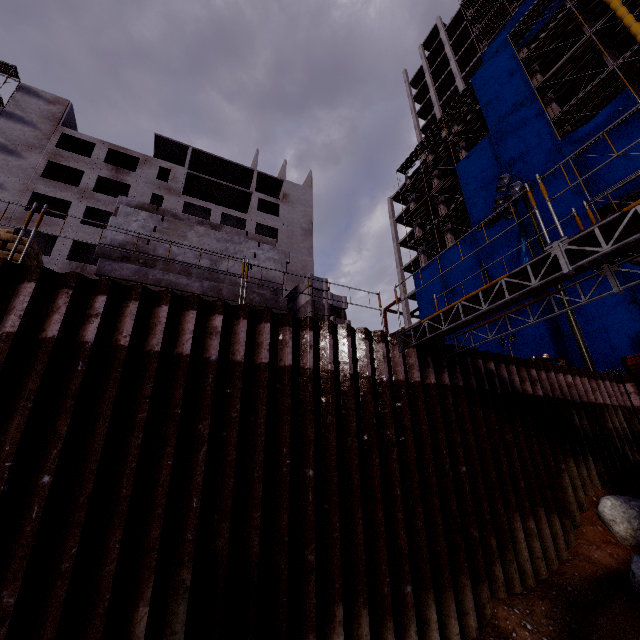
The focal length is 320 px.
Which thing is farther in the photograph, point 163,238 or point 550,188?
point 550,188

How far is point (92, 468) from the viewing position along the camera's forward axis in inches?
184

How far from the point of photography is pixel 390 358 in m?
8.15

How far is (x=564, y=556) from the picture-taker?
7977mm

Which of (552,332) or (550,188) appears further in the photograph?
(550,188)

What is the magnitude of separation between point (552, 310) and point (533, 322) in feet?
60.5

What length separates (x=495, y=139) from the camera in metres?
28.1

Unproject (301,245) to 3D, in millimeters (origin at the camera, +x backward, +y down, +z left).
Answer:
(-40000, -9312, 2312)

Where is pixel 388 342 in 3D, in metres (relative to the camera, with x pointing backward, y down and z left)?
(-8.33, 0.59, -1.78)

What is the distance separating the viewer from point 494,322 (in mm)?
25125

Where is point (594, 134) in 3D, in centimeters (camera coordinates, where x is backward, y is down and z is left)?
(-2084, -1208, -1788)

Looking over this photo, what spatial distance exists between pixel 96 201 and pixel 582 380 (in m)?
38.9

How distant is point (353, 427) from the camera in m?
6.77

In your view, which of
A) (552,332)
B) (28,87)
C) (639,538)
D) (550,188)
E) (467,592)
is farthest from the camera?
(28,87)

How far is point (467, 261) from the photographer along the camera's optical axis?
28.6 meters

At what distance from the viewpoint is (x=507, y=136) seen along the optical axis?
88.5ft

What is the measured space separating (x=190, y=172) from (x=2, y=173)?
16252 millimetres

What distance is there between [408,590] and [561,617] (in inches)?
124

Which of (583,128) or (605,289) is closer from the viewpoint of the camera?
(605,289)

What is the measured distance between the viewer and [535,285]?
17.4 feet

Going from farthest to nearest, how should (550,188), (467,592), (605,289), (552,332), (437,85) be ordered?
(437,85)
(550,188)
(552,332)
(605,289)
(467,592)

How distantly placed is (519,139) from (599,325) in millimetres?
16498

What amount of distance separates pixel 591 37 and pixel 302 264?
1176 inches
